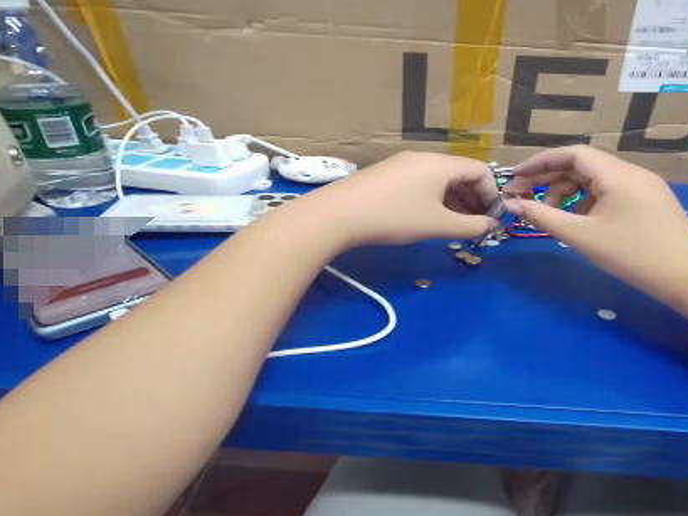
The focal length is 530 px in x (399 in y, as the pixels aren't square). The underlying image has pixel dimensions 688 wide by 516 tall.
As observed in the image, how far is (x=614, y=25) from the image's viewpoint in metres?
0.428

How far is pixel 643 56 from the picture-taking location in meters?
0.442

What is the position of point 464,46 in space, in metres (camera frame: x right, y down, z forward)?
(0.116, -0.271, 0.475)

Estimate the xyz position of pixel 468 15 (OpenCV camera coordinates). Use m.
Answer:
(0.115, -0.299, 0.453)

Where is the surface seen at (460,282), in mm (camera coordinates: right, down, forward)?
(81, 21, 356)

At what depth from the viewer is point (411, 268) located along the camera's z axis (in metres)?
0.376

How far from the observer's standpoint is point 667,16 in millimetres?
409

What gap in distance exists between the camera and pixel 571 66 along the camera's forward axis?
0.465 metres

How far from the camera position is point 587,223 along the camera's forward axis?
27.1 cm

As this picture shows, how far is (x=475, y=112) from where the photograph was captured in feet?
1.710

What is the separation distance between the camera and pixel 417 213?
29.4cm

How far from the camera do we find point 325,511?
0.480m

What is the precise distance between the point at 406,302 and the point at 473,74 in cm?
33.0
